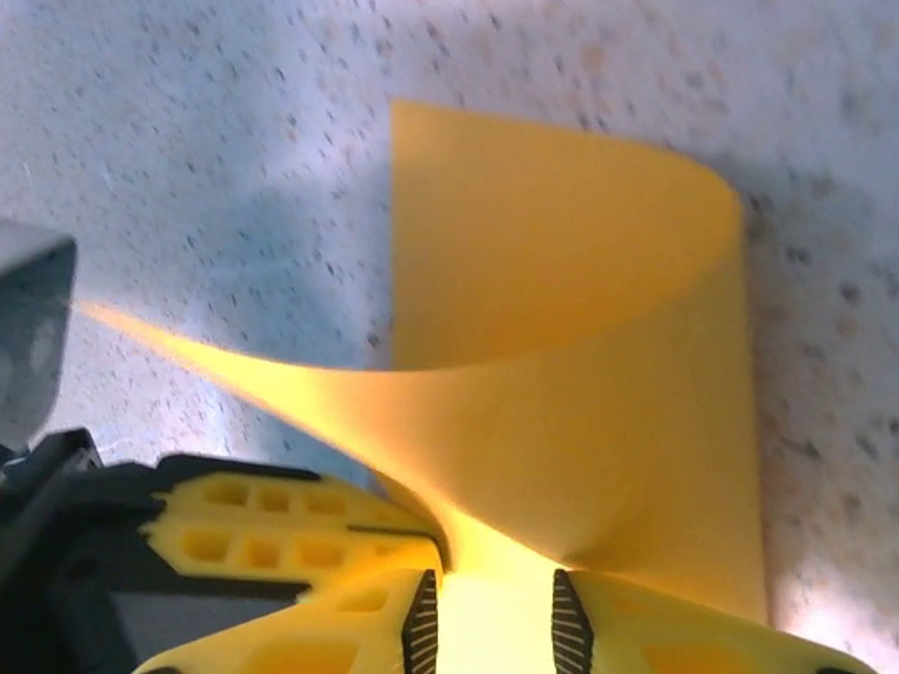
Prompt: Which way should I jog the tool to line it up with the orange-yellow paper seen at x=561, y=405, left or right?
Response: The orange-yellow paper seen at x=561, y=405? right.

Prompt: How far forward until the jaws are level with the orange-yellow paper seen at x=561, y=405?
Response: 2.5 centimeters ahead.

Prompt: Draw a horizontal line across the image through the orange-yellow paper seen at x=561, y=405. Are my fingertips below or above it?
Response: The fingertips appear below the orange-yellow paper seen at x=561, y=405 in the image.

